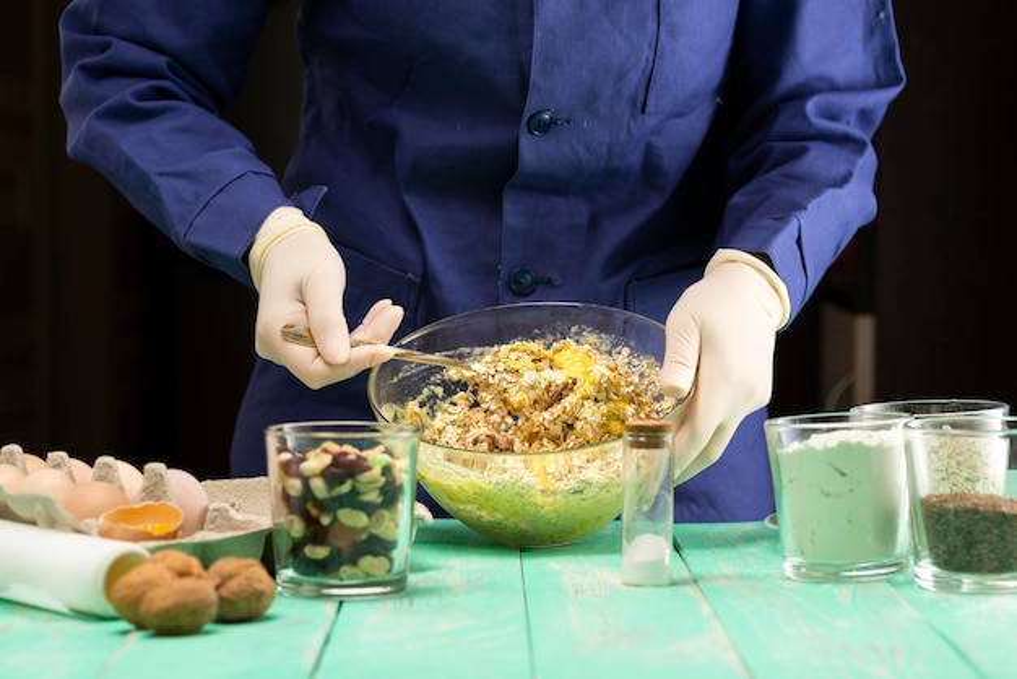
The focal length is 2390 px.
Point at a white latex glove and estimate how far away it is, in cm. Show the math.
Location: (722, 354)
Endpoints: (686, 480), (748, 254)
Apparent size = sqrt((748 - 686)**2 + (480 - 254)**2) = 234 px
Physical size ~ 16.1 cm
Depth = focal length * physical size / apparent size = 2390 * 16.1 / 234 = 164.4 cm
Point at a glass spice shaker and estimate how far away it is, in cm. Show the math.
Location: (647, 502)
Endpoints: (647, 583), (649, 419)
Apparent size = sqrt((649 - 647)**2 + (583 - 419)**2) = 164 px
Physical size ~ 10.2 cm
Depth = focal length * physical size / apparent size = 2390 * 10.2 / 164 = 148.6 cm
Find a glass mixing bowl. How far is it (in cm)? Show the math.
Location: (520, 475)
Endpoints: (475, 312), (562, 543)
Apparent size = sqrt((562 - 475)**2 + (543 - 312)**2) = 247 px
Physical size ~ 16.3 cm
Depth = focal length * physical size / apparent size = 2390 * 16.3 / 247 = 157.7 cm
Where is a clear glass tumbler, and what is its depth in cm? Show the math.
Location: (341, 507)
Endpoints: (341, 423), (341, 596)
Apparent size = 596 - 423 = 173 px
Physical size ~ 10.3 cm
Depth = focal length * physical size / apparent size = 2390 * 10.3 / 173 = 142.3 cm
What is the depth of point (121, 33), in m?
1.865
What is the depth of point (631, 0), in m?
1.799
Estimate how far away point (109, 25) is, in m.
1.866
